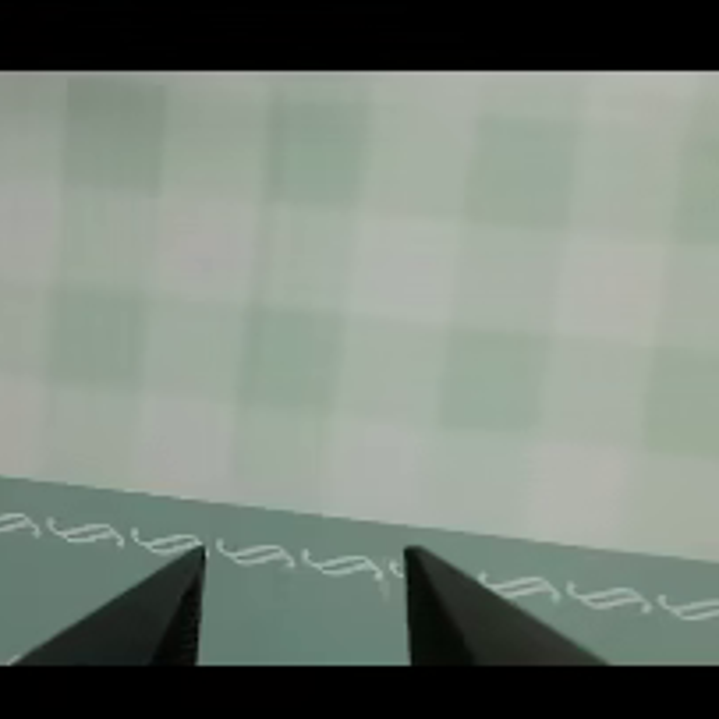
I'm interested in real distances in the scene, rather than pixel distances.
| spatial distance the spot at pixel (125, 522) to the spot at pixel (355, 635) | 108 millimetres |
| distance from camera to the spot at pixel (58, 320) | 333 millimetres |
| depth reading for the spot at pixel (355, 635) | 333 millimetres |
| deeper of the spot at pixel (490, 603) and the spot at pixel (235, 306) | the spot at pixel (235, 306) |
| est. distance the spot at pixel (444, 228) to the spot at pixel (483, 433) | 84 millimetres |
